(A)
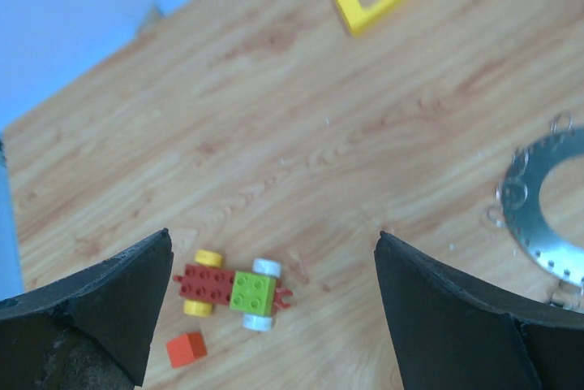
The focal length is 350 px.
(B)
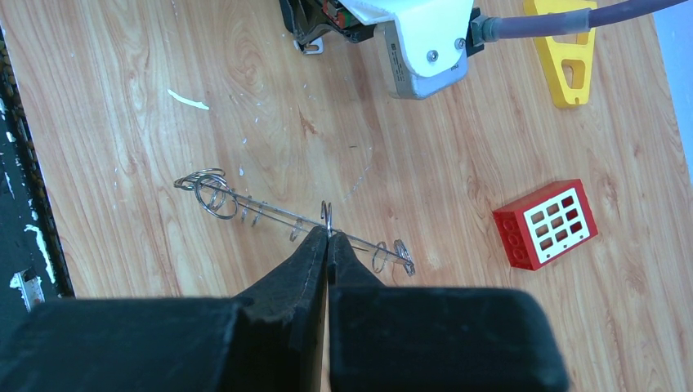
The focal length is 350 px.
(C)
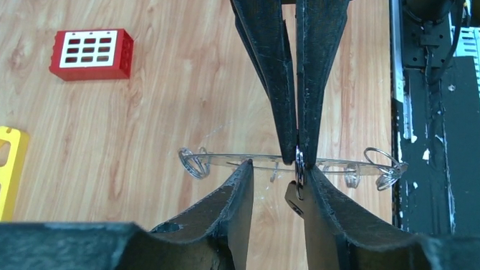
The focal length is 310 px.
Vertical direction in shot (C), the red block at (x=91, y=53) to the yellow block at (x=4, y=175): down.
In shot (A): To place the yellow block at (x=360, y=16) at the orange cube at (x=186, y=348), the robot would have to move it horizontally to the left in the image.
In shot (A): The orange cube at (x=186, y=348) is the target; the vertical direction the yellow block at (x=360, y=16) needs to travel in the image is down.
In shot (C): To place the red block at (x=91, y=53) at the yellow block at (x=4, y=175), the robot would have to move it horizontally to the left in the image.
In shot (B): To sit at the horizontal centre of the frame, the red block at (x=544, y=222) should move left.
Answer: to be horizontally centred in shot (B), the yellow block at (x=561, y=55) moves left.
